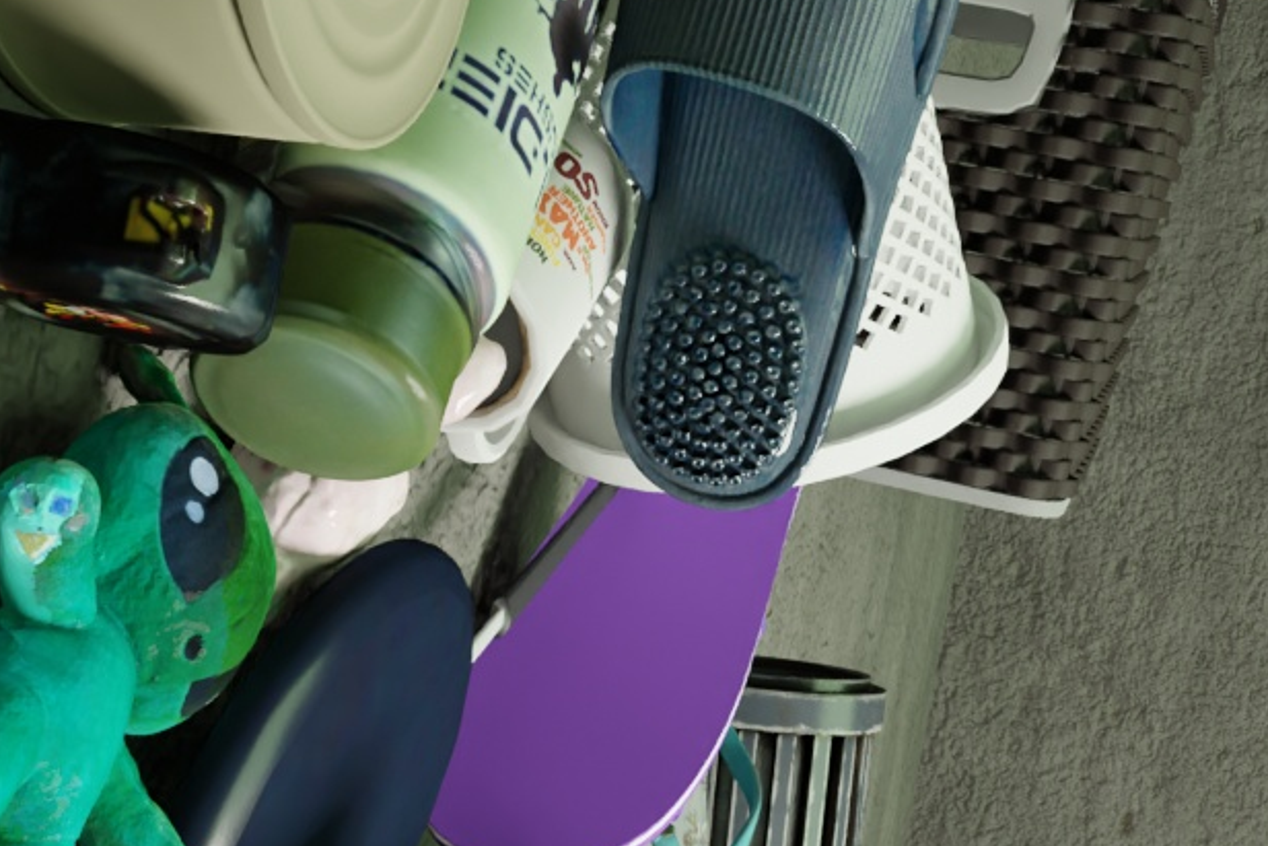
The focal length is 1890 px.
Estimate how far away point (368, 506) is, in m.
0.528
